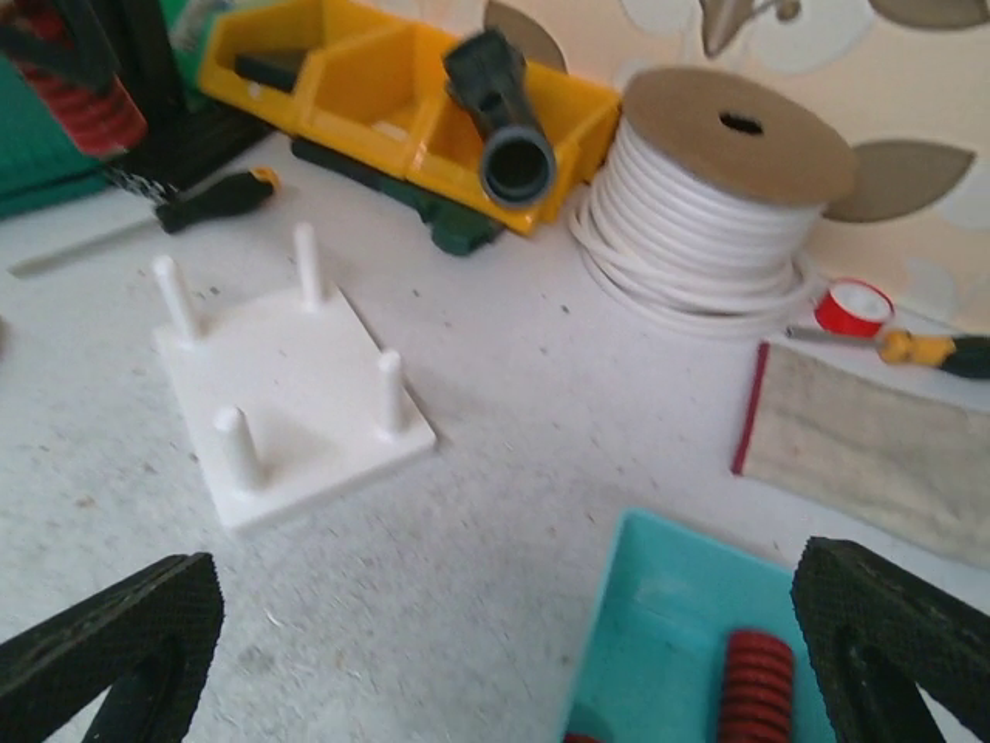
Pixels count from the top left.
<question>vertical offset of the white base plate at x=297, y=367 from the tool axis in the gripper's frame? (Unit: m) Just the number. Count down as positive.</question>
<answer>+0.093</answer>
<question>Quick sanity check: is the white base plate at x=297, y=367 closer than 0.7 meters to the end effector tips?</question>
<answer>Yes.</answer>
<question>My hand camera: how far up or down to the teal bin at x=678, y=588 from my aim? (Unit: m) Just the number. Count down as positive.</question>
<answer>+0.148</answer>
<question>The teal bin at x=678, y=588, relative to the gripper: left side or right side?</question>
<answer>right</answer>
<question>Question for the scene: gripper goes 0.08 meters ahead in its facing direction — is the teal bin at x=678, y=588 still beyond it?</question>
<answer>Yes.</answer>
